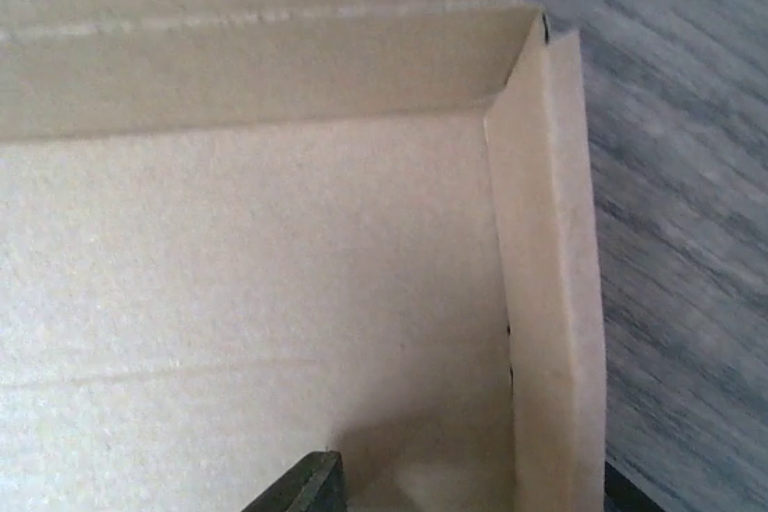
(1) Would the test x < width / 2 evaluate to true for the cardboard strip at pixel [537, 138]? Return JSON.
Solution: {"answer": "no"}
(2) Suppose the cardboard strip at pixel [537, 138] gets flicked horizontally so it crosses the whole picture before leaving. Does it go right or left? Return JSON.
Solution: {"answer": "left"}
